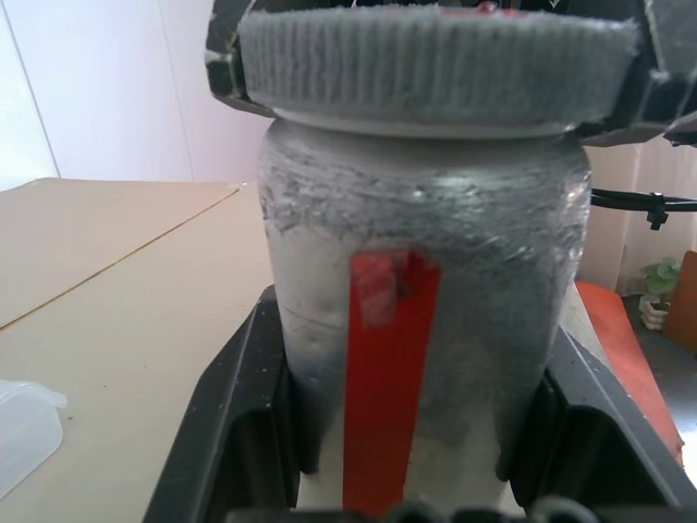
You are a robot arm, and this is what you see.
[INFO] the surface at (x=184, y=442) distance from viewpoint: 5.6 centimetres
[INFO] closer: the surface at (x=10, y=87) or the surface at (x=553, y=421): The surface at (x=553, y=421)
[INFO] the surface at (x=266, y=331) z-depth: 7.0 centimetres
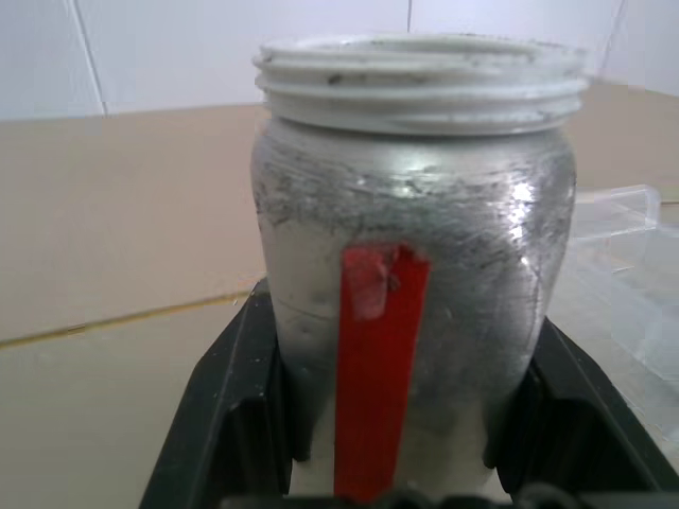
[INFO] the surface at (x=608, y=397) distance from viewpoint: 6.0 centimetres
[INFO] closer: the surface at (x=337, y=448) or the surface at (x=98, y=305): The surface at (x=337, y=448)
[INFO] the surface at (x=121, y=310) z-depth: 18.4 centimetres
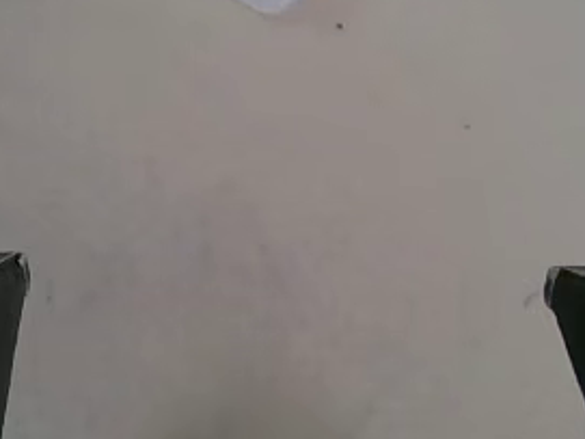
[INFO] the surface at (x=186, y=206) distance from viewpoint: 19.3 centimetres
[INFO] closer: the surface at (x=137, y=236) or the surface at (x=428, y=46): The surface at (x=137, y=236)
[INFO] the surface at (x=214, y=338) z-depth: 17.6 centimetres
